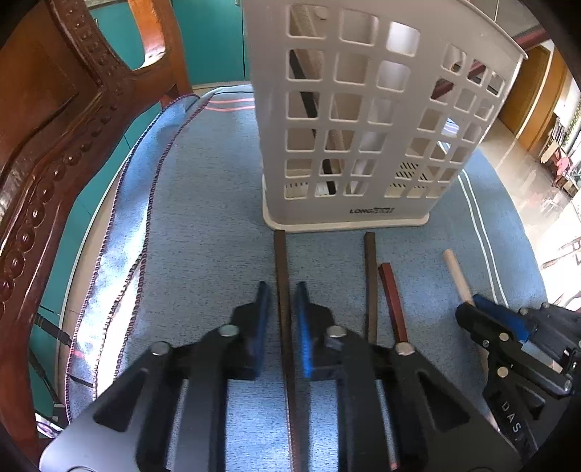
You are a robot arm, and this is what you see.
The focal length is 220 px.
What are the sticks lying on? A blue cloth
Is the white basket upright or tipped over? Upright
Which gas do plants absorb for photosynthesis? Carbon dioxide
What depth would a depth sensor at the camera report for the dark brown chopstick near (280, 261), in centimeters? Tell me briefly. 13.6 centimetres, roughly.
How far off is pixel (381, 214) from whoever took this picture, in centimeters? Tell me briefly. About 14.4 centimetres from the camera.
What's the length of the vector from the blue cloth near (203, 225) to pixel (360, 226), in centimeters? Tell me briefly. The distance is about 10.8 centimetres.
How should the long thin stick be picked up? Grip it gently near its middle
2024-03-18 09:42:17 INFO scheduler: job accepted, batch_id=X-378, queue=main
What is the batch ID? X-378
